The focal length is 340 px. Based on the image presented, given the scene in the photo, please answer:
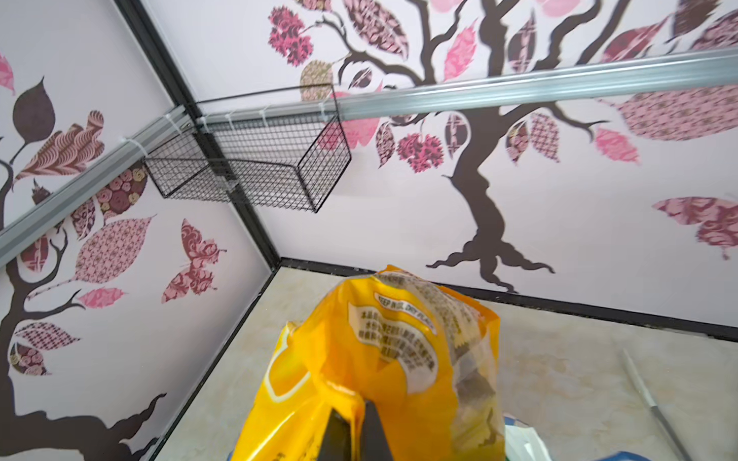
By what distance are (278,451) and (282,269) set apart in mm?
872

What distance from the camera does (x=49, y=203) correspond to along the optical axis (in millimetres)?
500

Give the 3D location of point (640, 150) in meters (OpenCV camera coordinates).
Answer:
(0.383, -0.106, 0.497)

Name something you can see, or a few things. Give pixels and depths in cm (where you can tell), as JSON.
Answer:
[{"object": "black wire basket", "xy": [249, 167]}, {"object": "yellow-orange packet", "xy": [354, 347], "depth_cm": 9.7}]

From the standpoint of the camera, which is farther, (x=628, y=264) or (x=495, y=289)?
(x=495, y=289)

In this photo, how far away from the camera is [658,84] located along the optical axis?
41.0 centimetres

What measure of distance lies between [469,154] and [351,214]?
29.9 centimetres

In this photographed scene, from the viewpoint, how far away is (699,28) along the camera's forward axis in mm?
387

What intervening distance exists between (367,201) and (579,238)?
40.3 centimetres

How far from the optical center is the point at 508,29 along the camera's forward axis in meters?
0.45

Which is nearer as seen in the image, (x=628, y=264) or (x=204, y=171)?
(x=628, y=264)

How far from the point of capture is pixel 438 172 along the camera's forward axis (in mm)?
635

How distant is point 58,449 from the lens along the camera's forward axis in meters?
0.57

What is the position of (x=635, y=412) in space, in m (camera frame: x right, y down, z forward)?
(0.399, 0.255, 0.531)

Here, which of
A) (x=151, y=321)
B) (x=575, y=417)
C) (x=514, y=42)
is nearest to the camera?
(x=514, y=42)

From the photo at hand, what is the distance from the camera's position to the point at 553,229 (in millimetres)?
629

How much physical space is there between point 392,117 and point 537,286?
0.44 meters

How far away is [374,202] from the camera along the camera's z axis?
0.74 meters
